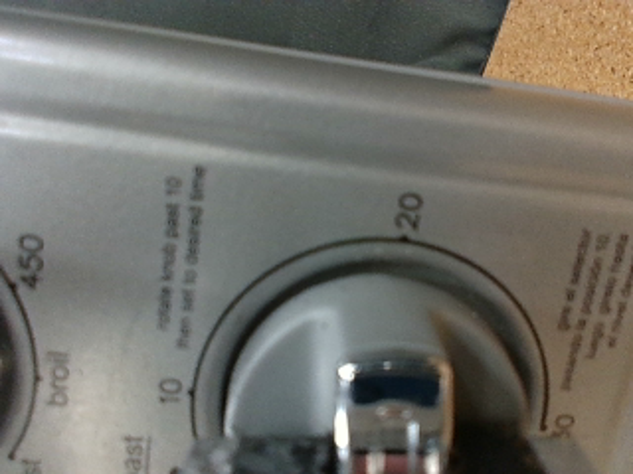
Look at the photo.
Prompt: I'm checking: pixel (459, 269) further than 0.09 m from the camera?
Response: No

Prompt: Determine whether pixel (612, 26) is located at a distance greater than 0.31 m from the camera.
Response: No

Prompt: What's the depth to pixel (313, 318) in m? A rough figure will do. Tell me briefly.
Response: The distance from the camera to pixel (313, 318) is 0.07 m.

